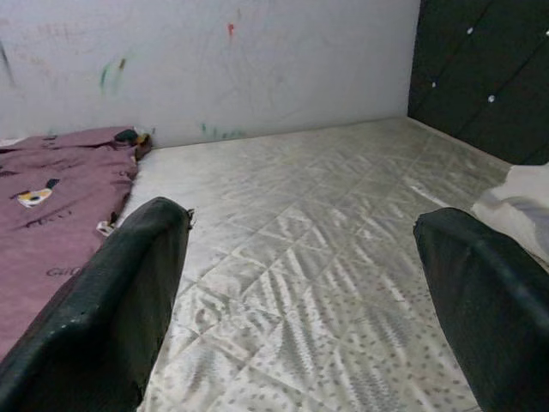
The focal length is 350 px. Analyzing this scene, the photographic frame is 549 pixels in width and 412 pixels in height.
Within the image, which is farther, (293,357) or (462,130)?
(462,130)

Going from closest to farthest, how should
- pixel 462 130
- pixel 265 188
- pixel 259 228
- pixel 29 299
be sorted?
pixel 29 299 < pixel 259 228 < pixel 265 188 < pixel 462 130

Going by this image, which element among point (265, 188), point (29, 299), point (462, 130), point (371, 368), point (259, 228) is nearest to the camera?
point (371, 368)

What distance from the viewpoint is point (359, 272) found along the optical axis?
66.1 cm

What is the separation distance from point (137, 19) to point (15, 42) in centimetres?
37.9

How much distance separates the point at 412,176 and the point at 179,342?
2.502 feet

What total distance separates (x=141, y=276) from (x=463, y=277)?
0.230 feet

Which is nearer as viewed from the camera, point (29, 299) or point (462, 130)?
point (29, 299)

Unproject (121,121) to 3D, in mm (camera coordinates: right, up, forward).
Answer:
(-547, 292, 1273)

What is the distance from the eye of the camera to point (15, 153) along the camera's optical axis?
1.151m

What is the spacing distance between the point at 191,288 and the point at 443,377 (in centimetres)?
42.7

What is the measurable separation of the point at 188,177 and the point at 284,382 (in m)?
0.740

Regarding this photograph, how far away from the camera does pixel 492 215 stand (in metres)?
0.750

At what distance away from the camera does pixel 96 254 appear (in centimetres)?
6.9

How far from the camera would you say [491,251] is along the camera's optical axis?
7.3 centimetres

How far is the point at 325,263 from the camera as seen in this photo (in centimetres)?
69.0

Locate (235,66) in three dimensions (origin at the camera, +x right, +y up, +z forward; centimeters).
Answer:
(-13.5, 48.9, 126.7)

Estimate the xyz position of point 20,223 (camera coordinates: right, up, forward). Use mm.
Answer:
(-606, -51, 848)

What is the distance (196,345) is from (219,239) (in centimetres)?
27.7

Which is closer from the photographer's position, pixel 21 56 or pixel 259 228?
pixel 259 228

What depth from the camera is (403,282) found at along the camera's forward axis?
0.631 meters

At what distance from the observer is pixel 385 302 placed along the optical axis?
59.2 centimetres

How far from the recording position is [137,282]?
67 millimetres
